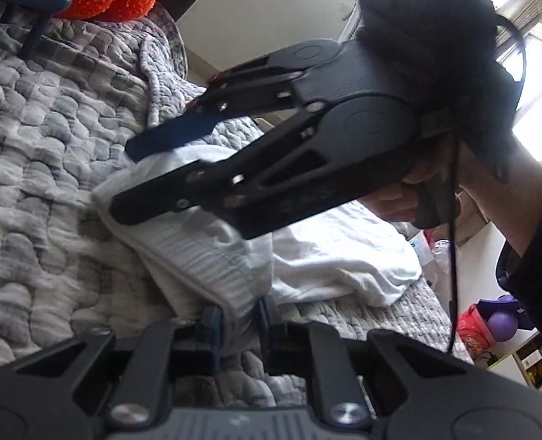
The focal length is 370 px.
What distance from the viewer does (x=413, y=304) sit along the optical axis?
1.531ft

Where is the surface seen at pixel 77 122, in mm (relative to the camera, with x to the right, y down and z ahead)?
(-119, -61, 202)

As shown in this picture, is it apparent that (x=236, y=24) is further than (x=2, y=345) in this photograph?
Yes

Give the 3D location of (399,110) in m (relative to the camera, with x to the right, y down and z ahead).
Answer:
(0.055, -0.046, 0.147)

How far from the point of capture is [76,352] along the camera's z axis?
0.08 m

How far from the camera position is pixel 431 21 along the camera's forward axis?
125 millimetres

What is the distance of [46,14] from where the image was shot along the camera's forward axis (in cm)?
18.8

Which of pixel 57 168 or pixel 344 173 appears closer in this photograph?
pixel 344 173

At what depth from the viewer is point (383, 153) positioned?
0.444 feet

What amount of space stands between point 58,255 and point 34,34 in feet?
0.55

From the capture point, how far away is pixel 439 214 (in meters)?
0.22

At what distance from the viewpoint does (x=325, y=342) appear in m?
0.10

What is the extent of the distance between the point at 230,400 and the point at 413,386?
0.313ft

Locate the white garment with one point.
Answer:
(309, 252)

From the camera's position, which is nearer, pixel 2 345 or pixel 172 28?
pixel 2 345

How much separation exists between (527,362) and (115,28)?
214.3 cm

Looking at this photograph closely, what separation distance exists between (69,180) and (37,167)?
0.02 m

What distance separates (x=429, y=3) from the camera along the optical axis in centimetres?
12.0
